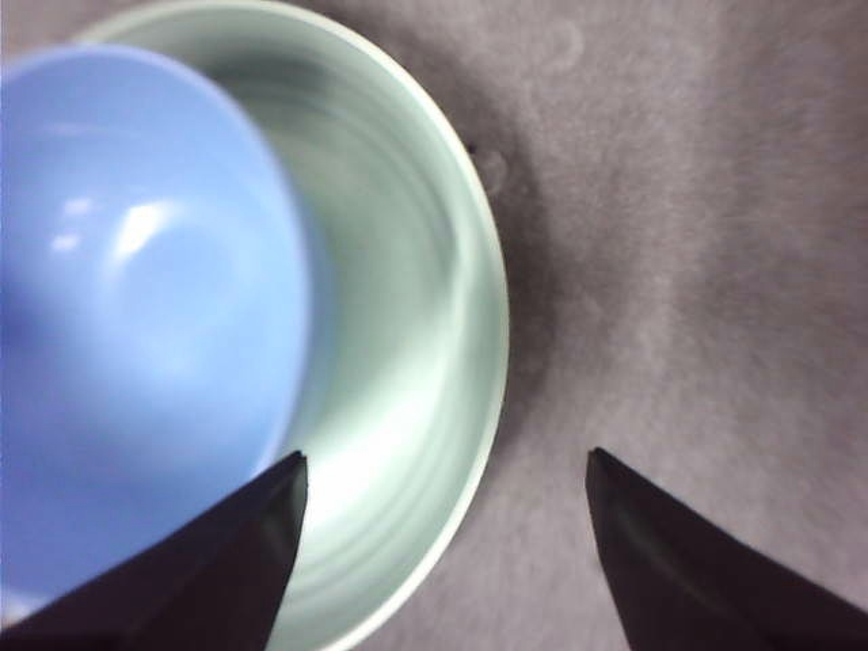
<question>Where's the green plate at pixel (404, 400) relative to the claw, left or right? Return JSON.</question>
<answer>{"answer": "left"}</answer>
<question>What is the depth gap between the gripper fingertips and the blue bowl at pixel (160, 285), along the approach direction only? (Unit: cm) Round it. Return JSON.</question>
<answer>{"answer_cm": 10}</answer>
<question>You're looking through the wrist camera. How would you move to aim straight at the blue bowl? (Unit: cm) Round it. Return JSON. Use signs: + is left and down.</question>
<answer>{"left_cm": 10, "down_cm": -1}</answer>
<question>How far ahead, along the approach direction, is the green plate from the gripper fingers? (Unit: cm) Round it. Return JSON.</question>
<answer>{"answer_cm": 6}</answer>
